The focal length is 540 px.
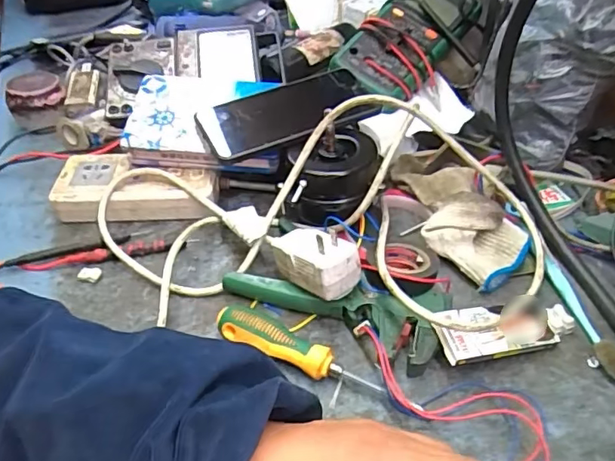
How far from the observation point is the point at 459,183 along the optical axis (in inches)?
18.92

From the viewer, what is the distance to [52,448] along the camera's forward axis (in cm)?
25.2

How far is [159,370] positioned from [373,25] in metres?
0.464

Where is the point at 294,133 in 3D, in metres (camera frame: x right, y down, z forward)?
(-0.011, -0.084, 0.465)

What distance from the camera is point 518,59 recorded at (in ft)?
1.598

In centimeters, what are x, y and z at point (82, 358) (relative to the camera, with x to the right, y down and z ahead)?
(-12.2, 7.0, 29.6)

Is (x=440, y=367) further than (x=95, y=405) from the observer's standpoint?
Yes

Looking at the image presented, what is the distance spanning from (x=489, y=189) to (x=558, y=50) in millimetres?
137

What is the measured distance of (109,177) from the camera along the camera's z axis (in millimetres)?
507

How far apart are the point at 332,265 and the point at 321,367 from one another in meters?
0.069

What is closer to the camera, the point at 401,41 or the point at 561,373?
the point at 561,373

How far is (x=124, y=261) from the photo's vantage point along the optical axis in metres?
0.455

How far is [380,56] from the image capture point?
23.10 inches

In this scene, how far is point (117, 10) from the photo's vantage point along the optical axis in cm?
92.6

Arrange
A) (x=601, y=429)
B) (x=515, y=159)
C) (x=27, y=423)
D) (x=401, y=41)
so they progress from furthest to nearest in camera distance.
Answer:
(x=401, y=41)
(x=515, y=159)
(x=601, y=429)
(x=27, y=423)

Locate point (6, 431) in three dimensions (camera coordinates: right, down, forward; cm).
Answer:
(-14.6, 9.8, 26.5)

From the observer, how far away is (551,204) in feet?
1.633

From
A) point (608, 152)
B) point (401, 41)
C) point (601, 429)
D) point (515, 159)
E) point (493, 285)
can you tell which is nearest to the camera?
point (601, 429)

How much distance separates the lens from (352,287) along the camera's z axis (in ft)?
1.283

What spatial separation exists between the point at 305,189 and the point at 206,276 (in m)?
0.110

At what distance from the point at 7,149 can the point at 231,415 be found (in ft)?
1.697

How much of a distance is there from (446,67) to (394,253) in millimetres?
319
